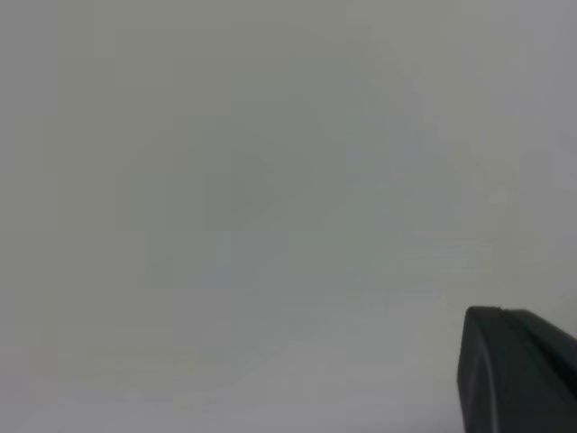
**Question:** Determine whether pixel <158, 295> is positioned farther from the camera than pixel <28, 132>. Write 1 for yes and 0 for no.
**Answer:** 1

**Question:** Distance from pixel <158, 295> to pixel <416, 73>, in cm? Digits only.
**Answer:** 22

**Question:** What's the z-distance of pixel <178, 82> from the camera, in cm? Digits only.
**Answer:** 32

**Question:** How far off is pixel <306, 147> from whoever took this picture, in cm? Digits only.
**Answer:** 35

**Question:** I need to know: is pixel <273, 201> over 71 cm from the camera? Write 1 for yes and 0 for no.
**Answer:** 0

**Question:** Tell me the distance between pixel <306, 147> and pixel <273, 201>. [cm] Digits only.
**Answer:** 4

